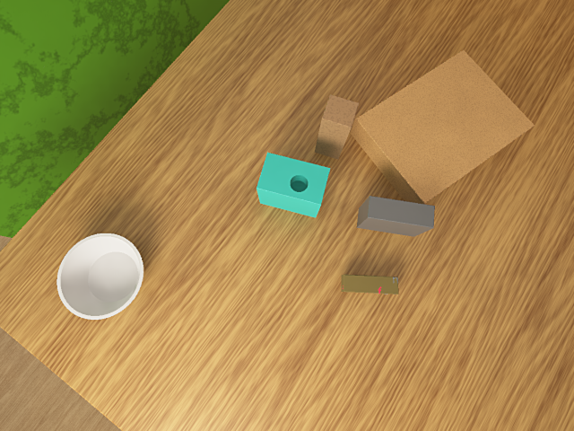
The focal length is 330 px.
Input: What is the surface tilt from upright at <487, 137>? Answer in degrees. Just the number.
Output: 90
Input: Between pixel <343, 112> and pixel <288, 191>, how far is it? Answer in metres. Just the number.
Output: 0.115
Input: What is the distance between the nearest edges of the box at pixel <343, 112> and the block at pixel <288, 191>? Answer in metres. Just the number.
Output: 0.045
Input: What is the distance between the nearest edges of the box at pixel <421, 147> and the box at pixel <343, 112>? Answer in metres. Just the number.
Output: 0.012
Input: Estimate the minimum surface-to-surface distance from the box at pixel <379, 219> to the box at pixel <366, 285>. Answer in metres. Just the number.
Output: 0.060
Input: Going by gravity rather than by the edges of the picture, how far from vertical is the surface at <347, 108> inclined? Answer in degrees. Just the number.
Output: 90
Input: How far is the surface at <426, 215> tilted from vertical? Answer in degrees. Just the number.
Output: 90
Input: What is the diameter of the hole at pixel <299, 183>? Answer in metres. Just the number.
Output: 0.022
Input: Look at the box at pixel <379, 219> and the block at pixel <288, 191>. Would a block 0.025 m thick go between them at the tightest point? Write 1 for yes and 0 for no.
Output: 1
